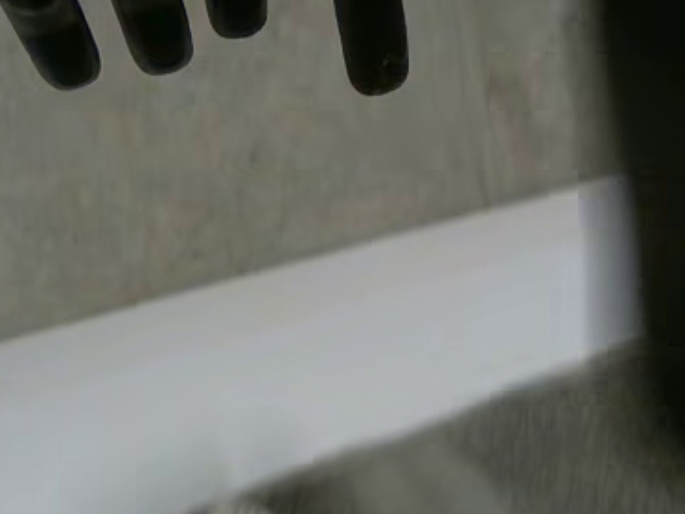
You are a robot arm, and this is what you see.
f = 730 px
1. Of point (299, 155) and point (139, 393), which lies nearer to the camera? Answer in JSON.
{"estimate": "point (139, 393)"}
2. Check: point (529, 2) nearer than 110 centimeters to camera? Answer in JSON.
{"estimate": true}
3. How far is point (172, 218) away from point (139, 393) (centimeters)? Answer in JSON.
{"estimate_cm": 20}
